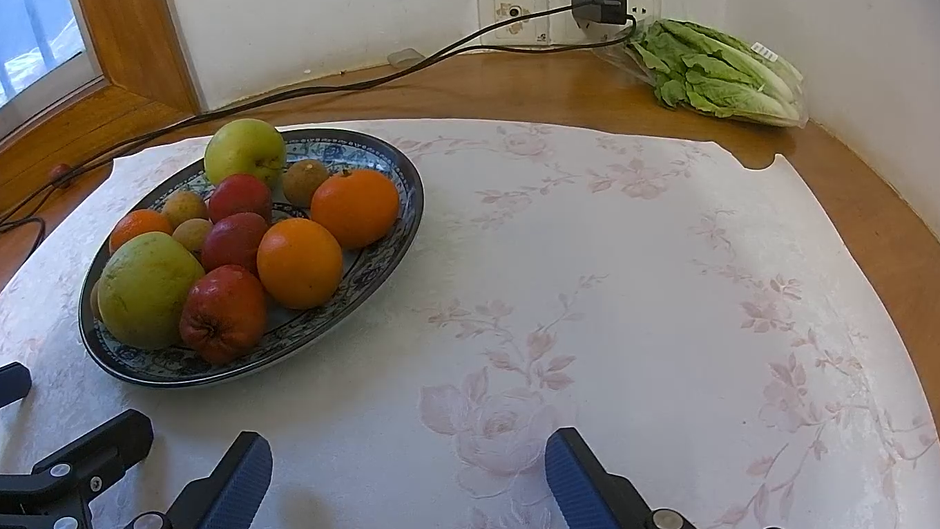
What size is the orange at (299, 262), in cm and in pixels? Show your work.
Physical size ≈ 3.4 cm
Endpoints: (299, 218), (299, 309)
Size in the image = 309 - 218 = 91 px
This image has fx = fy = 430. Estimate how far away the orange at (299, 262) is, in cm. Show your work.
Distance = focal length × physical size / size in the image = 430 × 3.4 / 91 = 16.1 cm
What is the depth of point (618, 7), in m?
0.333
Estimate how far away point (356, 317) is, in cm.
16.7
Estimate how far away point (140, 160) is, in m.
0.322
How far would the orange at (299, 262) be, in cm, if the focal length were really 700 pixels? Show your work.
Distance = focal length × physical size / size in the image = 700 × 3.4 / 91 = 26.2 cm
